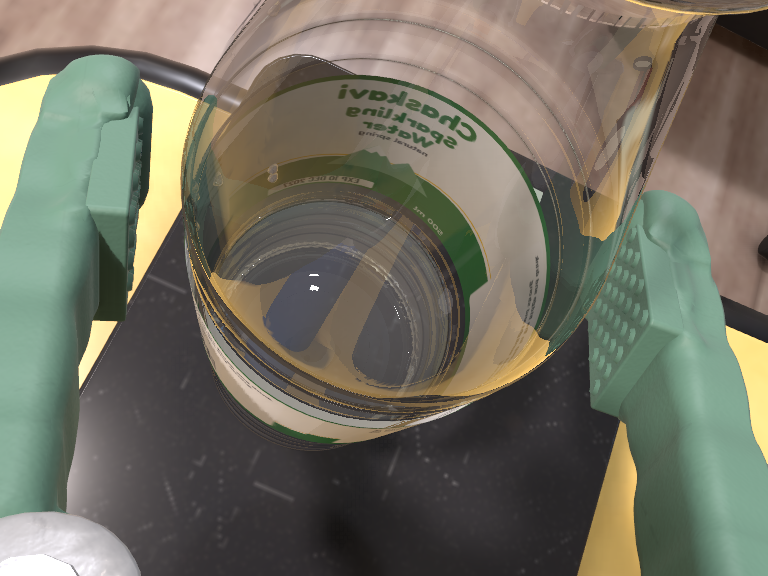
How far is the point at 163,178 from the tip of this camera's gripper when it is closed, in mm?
143

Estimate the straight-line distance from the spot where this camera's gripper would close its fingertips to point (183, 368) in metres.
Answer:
0.11

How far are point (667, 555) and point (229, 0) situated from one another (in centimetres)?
119.7

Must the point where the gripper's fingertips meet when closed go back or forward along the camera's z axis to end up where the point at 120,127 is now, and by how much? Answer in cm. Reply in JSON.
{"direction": "back", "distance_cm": 2.7}

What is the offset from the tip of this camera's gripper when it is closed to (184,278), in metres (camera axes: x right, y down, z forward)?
(-0.066, 0.015, 0.090)

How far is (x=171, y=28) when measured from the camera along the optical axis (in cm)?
109.6

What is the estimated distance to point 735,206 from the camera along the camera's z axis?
1.23 metres

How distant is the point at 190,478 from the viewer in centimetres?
20.8

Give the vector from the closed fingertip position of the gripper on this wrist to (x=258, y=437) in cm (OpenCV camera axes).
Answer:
(-4.0, 6.5, 8.1)

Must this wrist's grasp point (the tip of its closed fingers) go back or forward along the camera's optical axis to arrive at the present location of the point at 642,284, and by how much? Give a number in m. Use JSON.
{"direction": "back", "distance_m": 0.020}

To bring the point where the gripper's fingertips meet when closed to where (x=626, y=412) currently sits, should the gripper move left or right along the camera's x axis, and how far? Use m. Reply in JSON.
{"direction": "right", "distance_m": 0.039}

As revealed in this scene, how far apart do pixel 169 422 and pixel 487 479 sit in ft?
0.34

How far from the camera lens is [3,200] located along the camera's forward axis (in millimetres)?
237

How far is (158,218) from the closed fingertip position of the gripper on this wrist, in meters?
0.14

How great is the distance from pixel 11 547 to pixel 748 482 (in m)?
0.08

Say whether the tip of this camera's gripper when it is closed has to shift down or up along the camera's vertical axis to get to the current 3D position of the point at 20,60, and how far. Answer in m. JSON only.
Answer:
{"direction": "up", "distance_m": 0.065}

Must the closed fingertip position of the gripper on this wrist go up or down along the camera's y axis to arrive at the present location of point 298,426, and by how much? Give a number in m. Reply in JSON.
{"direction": "down", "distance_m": 0.045}

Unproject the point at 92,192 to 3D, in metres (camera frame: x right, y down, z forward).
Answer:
(-0.040, -0.013, 0.094)

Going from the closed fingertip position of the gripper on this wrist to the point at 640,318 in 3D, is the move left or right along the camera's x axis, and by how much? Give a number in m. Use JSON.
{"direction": "right", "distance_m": 0.040}

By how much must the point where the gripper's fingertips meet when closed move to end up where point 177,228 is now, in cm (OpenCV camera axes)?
(-6.9, -0.1, 9.4)
